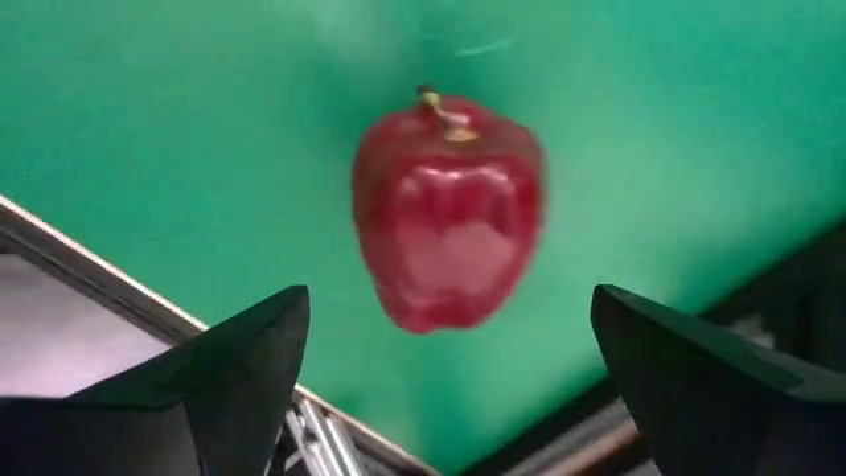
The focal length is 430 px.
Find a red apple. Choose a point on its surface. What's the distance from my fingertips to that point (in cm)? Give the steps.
Where the fingertips would meet: pixel (462, 310), depth ≈ 10.9 cm
Red apple: pixel (450, 210), depth ≈ 13.3 cm
Ahead = object depth - fingertip depth = 13.3 - 10.9 = 2.4 cm
Right of the fingertips ≈ -0.1 cm
Down from the fingertips ≈ -2.7 cm
Total distance = √(ahead² + right² + down²) = √(2.4² + (-0.1)² + (-2.7)²) = 3.6 cm
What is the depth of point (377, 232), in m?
0.14
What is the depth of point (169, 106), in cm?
17.5
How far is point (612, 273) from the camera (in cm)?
21.5
